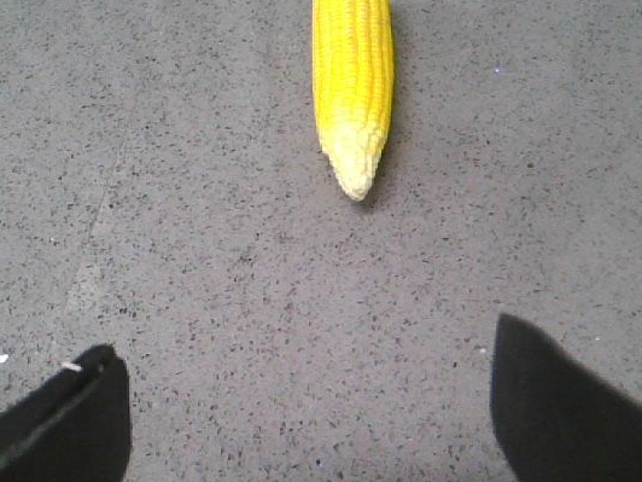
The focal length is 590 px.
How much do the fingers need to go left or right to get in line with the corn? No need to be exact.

right 23 millimetres

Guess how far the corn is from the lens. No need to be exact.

324 millimetres

